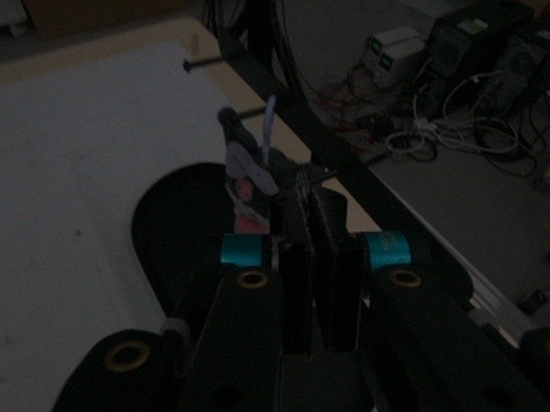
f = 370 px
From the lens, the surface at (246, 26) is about 1.37m away.
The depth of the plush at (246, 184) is 0.28m.
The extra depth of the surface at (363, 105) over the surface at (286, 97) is 1.30m.
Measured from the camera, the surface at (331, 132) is 0.22m away.
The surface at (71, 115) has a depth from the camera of 0.49m.
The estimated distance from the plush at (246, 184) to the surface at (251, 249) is 0.20m.
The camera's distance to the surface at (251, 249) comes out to 0.09m.
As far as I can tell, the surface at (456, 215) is 1.27m from the camera.
